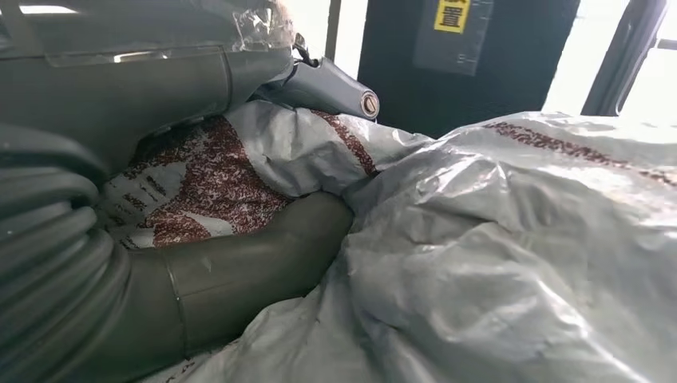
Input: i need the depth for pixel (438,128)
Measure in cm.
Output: About 29.4 centimetres
